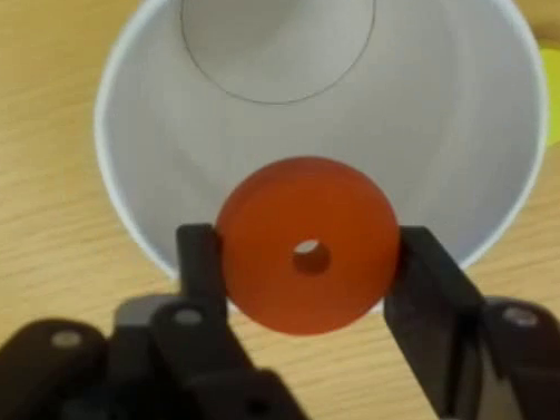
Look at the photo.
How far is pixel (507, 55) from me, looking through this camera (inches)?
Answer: 6.7 inches
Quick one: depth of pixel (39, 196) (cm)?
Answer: 28.8 centimetres
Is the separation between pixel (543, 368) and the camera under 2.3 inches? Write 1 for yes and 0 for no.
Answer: 0
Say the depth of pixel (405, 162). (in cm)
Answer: 21.4 centimetres
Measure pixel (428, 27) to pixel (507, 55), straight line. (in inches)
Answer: 1.8 inches
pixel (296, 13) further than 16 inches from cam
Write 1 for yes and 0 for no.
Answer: 0
